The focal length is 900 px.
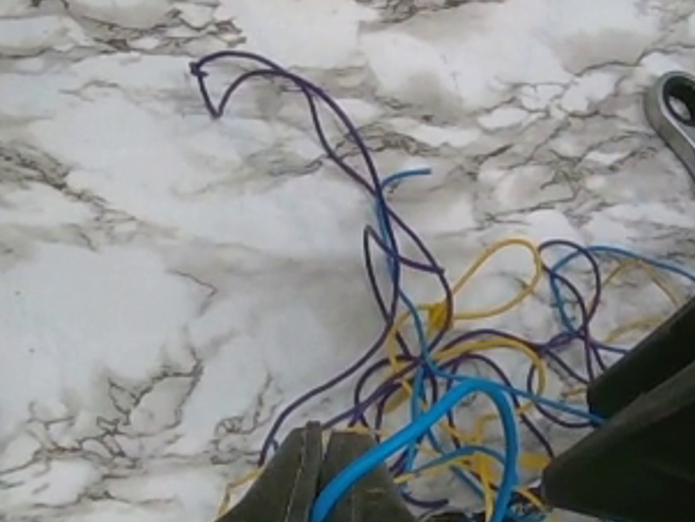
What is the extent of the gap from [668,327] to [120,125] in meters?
0.196

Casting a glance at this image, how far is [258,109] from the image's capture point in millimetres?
342

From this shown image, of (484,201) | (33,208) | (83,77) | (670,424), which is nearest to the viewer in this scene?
(670,424)

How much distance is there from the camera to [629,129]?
39.9 cm

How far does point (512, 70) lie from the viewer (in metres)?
0.390

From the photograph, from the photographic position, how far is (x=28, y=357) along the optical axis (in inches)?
11.05

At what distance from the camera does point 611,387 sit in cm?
28.9

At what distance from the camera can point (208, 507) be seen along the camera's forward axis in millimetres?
279

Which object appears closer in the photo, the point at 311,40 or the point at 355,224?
the point at 355,224

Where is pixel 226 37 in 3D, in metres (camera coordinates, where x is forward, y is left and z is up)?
(0.350, 0.045, 0.083)

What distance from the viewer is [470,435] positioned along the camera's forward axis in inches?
12.44

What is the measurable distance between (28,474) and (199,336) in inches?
2.71

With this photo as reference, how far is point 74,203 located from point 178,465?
0.094 meters

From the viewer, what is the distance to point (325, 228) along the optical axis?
1.088 ft

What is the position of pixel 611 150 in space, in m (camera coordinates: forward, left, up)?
(0.391, -0.114, 0.047)

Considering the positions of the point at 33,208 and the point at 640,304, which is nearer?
the point at 33,208

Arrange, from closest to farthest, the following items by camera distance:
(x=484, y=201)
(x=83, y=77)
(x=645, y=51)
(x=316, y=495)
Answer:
1. (x=316, y=495)
2. (x=83, y=77)
3. (x=484, y=201)
4. (x=645, y=51)

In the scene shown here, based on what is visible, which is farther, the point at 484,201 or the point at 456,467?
the point at 484,201

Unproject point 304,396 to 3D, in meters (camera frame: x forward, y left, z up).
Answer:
(0.304, 0.014, -0.046)

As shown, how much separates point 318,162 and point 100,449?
0.133 meters

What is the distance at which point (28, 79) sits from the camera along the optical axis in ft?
1.043

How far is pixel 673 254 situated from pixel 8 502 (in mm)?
276

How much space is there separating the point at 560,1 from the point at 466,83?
0.074m
